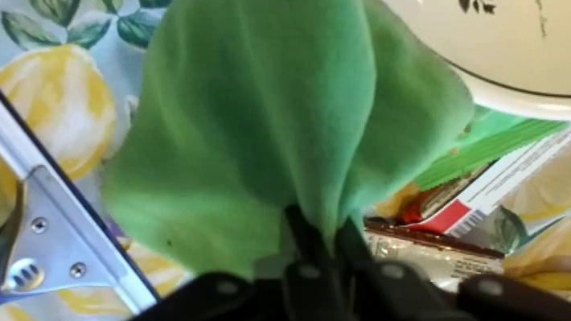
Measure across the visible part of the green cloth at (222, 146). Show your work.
Actual span ~ 11.2 cm
Opposite edges: (123, 228), (388, 11)
Apparent span = sqrt((388 - 123)**2 + (228 - 11)**2) = 343 px
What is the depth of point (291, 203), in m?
0.160
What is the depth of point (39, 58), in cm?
28.4
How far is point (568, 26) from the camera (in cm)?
27.8
